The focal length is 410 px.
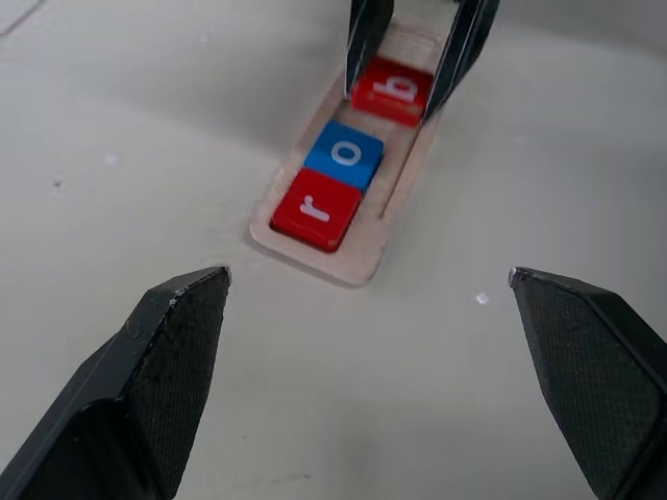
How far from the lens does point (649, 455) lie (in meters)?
0.059

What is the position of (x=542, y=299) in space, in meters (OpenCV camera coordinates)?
(0.044, 0.010, 0.087)

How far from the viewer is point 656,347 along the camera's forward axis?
0.063 m

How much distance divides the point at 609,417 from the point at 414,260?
0.388 ft

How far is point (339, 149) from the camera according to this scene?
7.63 inches

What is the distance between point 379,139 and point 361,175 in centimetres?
2.9

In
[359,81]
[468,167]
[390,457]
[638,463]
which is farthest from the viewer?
[468,167]

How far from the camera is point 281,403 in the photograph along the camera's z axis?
15.3 cm

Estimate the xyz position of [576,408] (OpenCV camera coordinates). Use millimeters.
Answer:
(45, 29, 75)

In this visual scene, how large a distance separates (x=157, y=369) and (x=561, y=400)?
76 millimetres

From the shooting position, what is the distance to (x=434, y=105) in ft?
0.551

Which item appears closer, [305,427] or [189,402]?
[189,402]

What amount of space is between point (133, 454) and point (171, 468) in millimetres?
10

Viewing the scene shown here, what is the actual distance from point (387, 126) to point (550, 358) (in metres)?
0.152

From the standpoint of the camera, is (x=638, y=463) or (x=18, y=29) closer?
(x=638, y=463)

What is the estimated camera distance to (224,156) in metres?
0.199

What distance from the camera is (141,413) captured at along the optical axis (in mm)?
60

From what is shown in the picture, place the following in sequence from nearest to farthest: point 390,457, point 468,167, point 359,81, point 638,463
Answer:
point 638,463
point 390,457
point 359,81
point 468,167

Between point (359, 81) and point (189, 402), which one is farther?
point (359, 81)

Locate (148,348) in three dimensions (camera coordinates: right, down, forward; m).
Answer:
(-0.029, 0.015, 0.063)

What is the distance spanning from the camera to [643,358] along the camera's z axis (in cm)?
6.1

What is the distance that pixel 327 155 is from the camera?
0.629ft

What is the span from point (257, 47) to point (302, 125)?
61 millimetres
